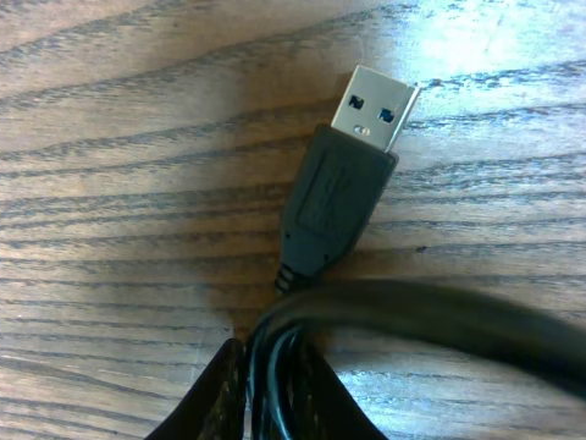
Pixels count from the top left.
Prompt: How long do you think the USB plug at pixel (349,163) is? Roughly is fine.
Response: 5 cm.

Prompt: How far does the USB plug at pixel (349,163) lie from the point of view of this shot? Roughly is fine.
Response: 8 cm.

